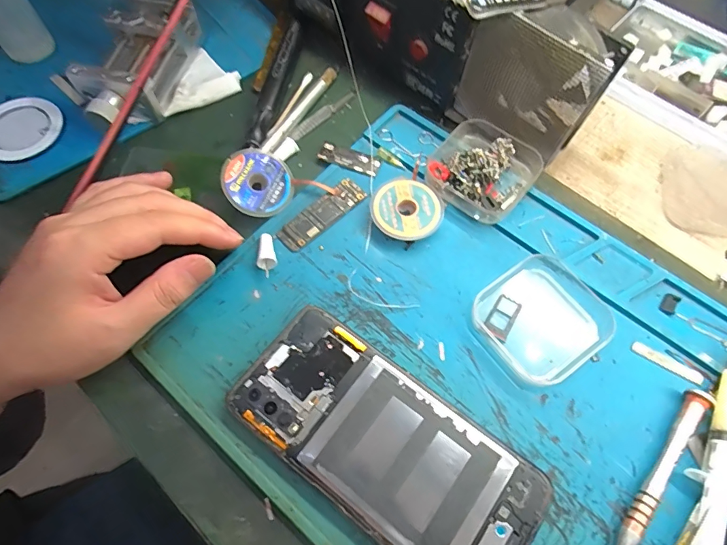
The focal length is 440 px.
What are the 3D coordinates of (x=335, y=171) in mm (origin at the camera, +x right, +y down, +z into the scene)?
(-19, -69, 305)

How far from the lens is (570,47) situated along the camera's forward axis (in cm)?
23.9

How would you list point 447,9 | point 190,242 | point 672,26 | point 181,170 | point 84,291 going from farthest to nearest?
point 672,26, point 181,170, point 447,9, point 190,242, point 84,291

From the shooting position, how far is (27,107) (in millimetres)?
318

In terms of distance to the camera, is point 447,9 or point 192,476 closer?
point 192,476

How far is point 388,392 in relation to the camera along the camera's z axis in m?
0.23

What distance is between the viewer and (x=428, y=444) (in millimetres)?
223

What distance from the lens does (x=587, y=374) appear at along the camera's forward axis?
0.821 feet

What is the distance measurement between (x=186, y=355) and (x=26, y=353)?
7.3 centimetres

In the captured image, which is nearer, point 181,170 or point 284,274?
point 284,274

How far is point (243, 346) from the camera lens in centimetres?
25.1

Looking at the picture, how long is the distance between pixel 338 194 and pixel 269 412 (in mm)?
145

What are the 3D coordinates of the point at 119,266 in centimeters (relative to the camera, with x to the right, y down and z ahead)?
(-12.4, -0.3, 22.3)

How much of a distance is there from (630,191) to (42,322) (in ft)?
1.17

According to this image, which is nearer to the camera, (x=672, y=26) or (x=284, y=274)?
(x=284, y=274)

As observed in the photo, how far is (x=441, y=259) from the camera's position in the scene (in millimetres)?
279

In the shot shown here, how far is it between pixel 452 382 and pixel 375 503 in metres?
0.07

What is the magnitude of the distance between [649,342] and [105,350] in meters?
0.30

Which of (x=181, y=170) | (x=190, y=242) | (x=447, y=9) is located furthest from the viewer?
(x=181, y=170)

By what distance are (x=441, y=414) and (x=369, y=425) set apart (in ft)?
0.12

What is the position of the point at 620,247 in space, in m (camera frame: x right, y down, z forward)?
(0.160, -0.016, 0.282)

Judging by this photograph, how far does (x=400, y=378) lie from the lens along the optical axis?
23.8 cm

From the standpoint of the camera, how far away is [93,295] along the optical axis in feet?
0.71
